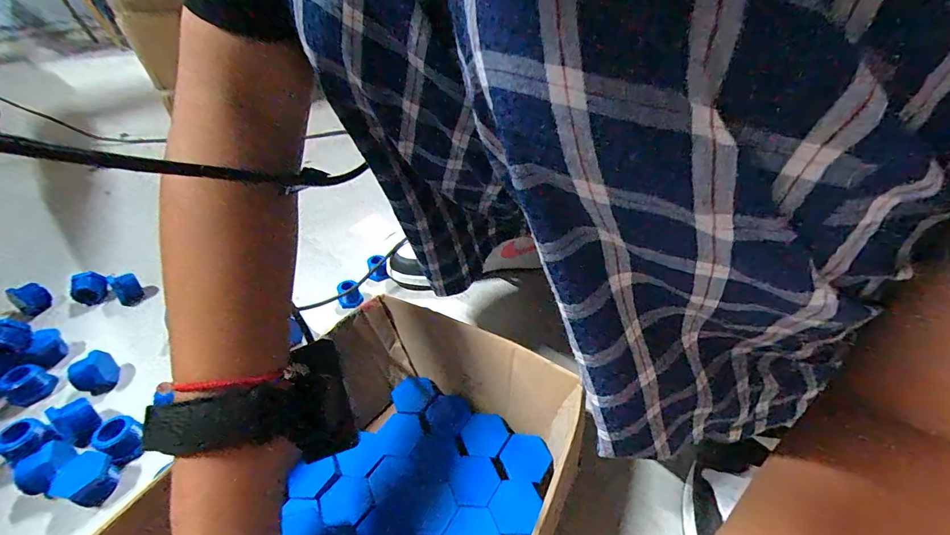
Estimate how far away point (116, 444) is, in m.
0.351
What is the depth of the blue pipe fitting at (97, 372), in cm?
42.2
